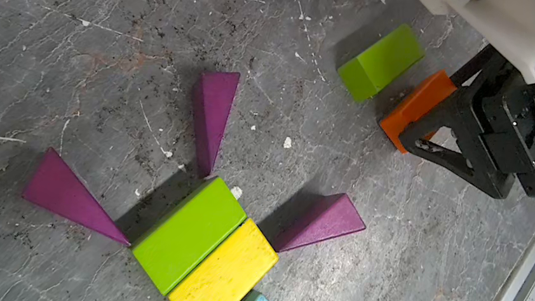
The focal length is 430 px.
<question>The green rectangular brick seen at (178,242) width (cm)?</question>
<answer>3.0 cm.</answer>
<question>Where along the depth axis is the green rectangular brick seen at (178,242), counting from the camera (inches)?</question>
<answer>9.1 in.</answer>
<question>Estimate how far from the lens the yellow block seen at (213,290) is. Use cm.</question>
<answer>23.1 cm.</answer>
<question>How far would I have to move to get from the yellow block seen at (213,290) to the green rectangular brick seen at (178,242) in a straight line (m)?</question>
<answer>0.031 m.</answer>
